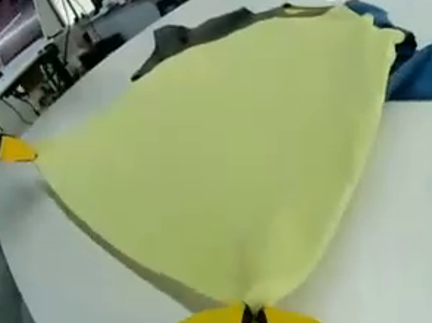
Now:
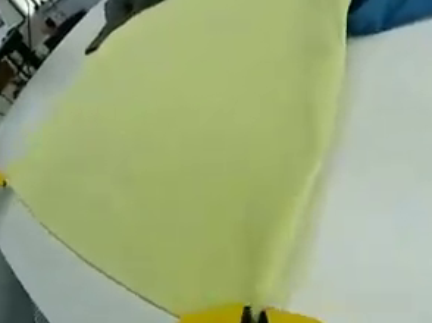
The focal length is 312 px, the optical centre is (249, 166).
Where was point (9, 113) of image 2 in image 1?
[37, 122]
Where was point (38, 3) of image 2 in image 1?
[79, 15]
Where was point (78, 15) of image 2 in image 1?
[116, 37]
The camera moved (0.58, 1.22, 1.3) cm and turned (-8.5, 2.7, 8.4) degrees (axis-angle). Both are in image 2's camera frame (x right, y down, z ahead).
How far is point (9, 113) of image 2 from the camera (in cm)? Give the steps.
Match in image 1: (37, 122)
Lens distortion: too large to triangulate
Depth ~ 53.3 cm
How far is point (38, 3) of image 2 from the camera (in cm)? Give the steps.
Match in image 1: (79, 15)
Lens distortion: too large to triangulate
Depth ~ 431.6 cm
